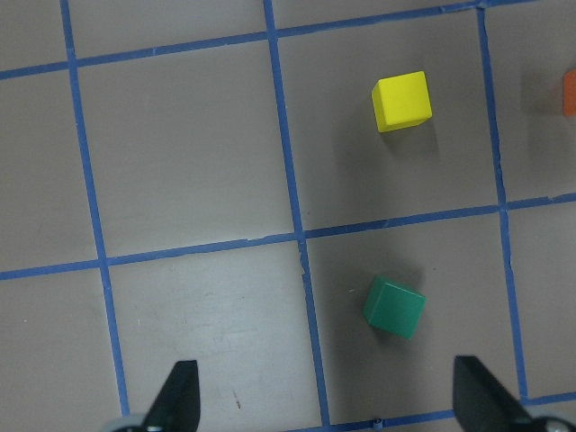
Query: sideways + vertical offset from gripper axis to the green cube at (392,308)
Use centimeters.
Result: 9.5 right, 7.1 down
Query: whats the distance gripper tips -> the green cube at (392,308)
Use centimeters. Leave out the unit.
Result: 30.4
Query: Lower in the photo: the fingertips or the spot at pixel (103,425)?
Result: the spot at pixel (103,425)
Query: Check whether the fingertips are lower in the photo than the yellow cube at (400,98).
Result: yes
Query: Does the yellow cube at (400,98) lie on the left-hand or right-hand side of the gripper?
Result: right
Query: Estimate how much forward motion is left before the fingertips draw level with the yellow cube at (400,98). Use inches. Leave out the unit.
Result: 11.7
